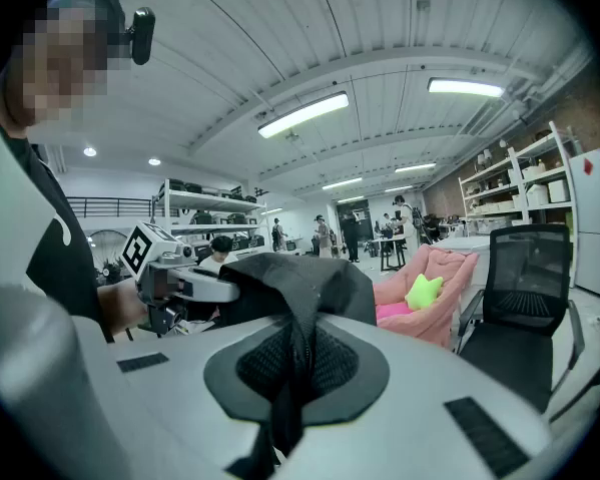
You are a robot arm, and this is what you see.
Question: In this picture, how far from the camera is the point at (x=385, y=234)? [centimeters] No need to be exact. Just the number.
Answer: 318

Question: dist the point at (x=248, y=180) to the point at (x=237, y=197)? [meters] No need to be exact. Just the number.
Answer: 0.97

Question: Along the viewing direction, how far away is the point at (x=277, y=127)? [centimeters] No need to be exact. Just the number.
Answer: 175

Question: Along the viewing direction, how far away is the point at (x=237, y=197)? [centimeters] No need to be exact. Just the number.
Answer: 280

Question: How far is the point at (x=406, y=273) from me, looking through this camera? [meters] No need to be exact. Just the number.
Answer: 1.12

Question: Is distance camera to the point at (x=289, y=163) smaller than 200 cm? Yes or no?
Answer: No.

